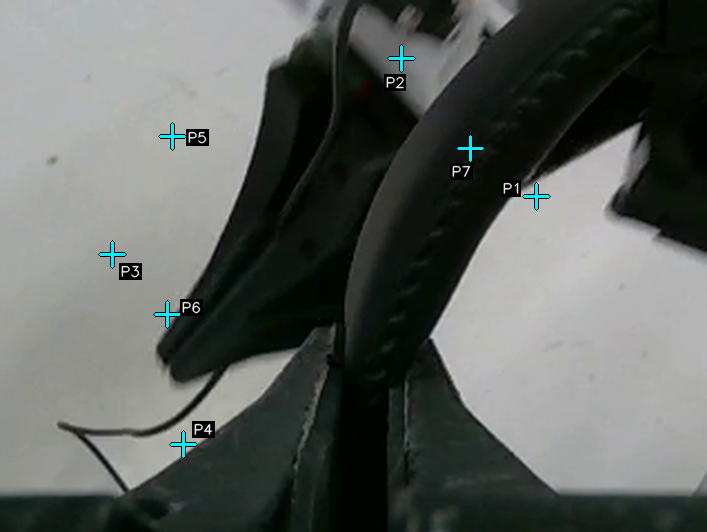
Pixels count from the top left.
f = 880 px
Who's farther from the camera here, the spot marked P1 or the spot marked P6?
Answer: the spot marked P1
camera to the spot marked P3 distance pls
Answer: 599 millimetres
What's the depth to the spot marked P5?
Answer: 651 millimetres
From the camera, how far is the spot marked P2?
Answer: 258 millimetres
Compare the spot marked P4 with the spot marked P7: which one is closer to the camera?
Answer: the spot marked P7
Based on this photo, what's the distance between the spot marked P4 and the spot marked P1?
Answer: 339 millimetres
